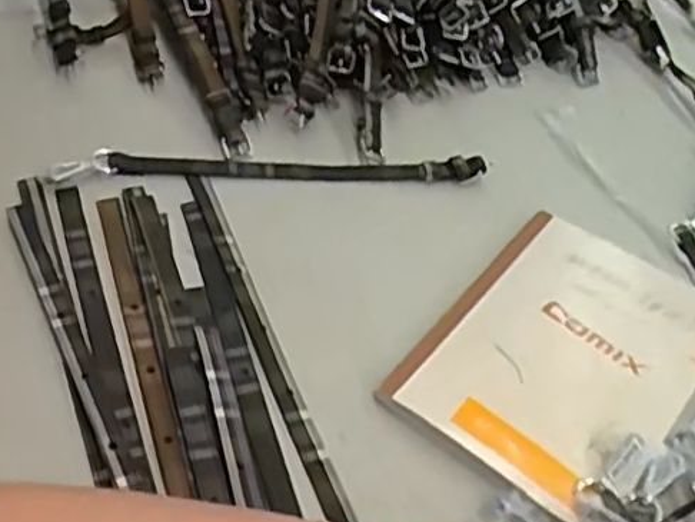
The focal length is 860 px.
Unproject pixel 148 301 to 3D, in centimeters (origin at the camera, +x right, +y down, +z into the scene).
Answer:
(-12.7, 2.6, 53.8)

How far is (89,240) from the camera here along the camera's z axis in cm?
56.6

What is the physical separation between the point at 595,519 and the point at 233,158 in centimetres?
34.8

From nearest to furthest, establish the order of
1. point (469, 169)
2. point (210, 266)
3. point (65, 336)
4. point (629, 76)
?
point (65, 336) → point (210, 266) → point (469, 169) → point (629, 76)

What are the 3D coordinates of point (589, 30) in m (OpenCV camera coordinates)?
(0.210, -0.200, 0.769)

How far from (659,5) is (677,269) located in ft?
1.08

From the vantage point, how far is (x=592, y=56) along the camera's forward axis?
767 millimetres

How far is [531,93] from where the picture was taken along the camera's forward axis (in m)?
0.74

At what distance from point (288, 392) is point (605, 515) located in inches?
7.44

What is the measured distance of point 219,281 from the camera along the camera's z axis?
563 mm

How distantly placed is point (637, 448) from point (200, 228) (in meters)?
0.31

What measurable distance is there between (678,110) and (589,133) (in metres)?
0.09

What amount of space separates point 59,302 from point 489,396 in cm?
27.3

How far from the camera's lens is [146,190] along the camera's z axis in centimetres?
59.6

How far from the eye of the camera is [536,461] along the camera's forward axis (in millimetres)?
512

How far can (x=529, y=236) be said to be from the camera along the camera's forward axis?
0.62 metres

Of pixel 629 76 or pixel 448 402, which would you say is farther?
pixel 629 76

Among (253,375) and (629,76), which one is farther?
(629,76)

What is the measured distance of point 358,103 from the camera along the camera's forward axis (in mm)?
695

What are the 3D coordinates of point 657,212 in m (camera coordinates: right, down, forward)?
(0.230, -0.036, 0.661)

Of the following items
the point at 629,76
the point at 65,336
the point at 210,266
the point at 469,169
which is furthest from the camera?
the point at 629,76

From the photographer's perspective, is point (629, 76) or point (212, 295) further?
point (629, 76)

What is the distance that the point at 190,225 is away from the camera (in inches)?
23.30
